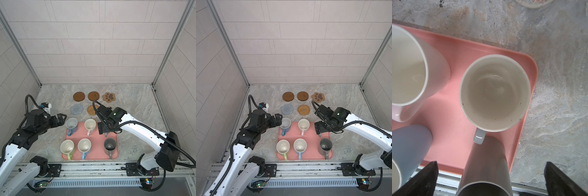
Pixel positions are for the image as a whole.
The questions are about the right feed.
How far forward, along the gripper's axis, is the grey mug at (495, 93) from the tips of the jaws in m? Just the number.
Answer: 0.145
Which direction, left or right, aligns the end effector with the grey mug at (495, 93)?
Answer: right
